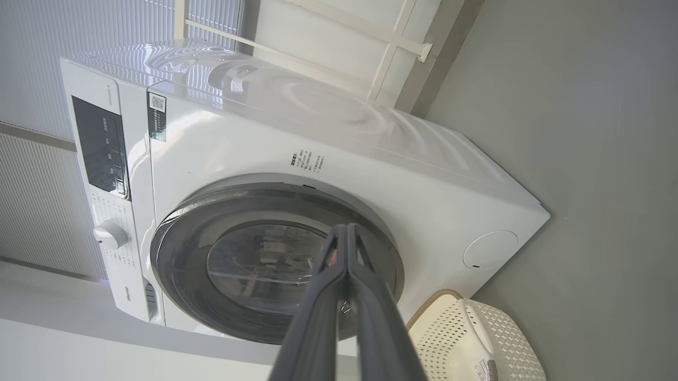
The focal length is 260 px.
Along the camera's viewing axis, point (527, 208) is 43.6 centimetres out.
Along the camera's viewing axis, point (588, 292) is 37.2 centimetres out.
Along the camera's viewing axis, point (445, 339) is 58.5 centimetres out.
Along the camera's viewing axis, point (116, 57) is 37.0 centimetres out.
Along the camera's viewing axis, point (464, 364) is 56.1 centimetres out.
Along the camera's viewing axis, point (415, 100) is 96.4 centimetres out.
